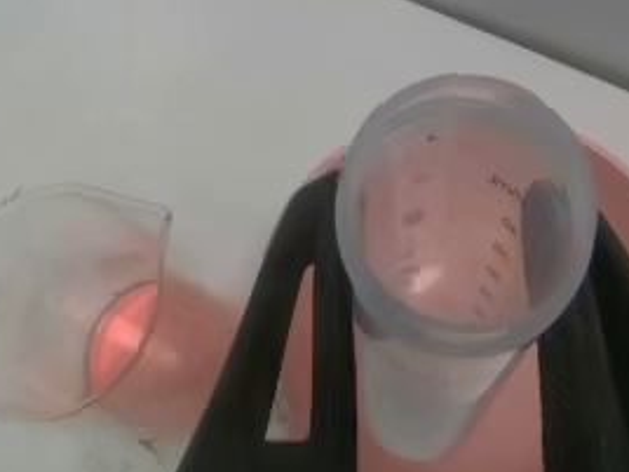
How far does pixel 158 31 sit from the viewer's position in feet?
1.355

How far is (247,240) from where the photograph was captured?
361 millimetres

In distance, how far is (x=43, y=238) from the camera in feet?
1.252

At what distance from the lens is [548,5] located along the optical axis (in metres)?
0.332

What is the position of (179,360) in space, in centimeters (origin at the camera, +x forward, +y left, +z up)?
(34.5, 5.9, -5.5)

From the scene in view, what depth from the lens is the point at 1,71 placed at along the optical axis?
0.424m

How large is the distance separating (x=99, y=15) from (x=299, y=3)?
0.111 m

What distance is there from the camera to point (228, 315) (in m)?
0.348

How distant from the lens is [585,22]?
32.6 cm

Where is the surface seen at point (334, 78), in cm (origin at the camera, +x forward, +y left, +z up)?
(38.2, -1.1, 7.8)

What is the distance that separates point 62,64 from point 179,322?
0.164m

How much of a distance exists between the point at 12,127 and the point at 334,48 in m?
0.173

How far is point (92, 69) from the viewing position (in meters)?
0.413

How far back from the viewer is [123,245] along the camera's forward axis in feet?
1.223

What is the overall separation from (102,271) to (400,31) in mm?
188

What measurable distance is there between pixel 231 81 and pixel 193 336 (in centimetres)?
13.3

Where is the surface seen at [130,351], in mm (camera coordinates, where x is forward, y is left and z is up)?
(352, 82, -52)
